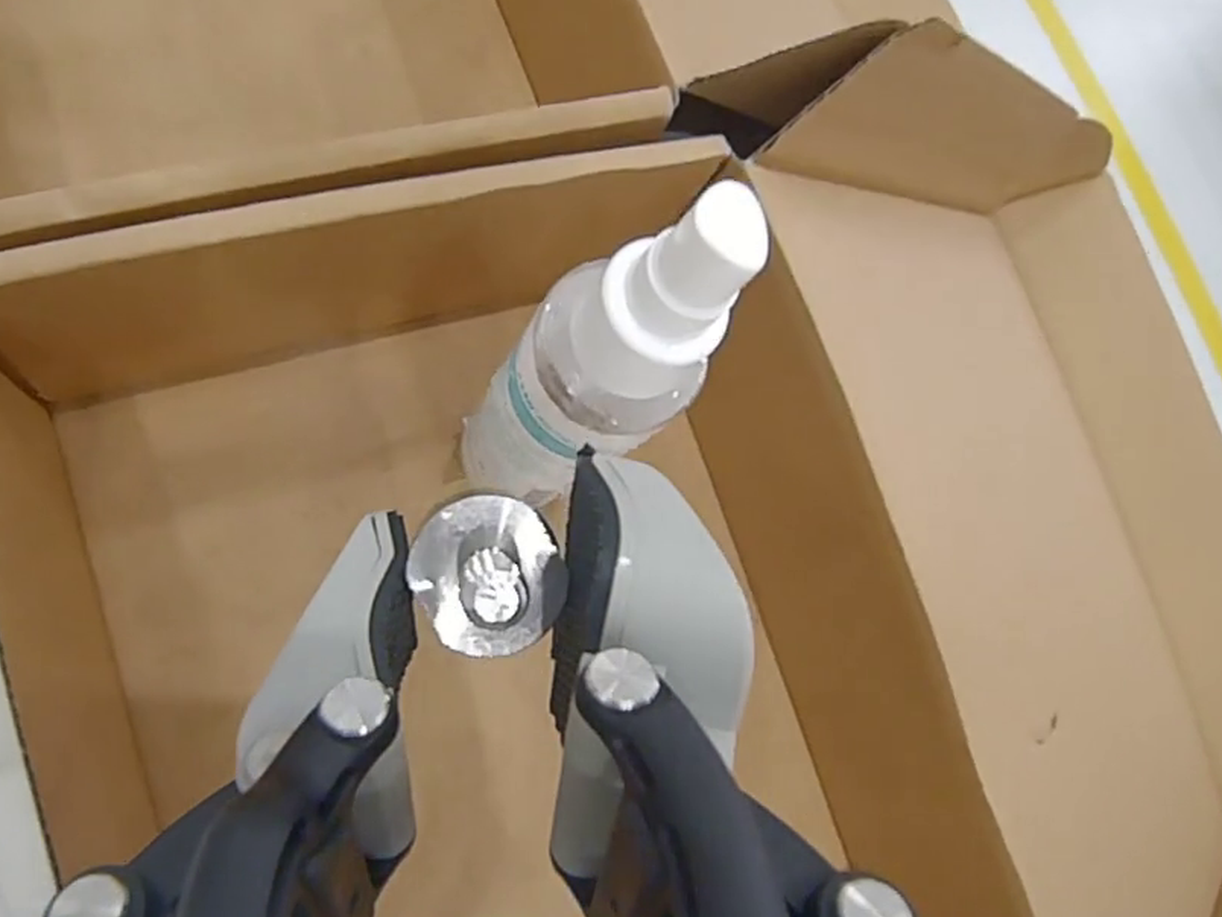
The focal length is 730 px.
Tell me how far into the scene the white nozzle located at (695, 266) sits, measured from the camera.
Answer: 11.9 cm
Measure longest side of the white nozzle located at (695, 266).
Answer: 3.2 cm
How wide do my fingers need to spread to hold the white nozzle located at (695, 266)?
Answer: 1.7 cm
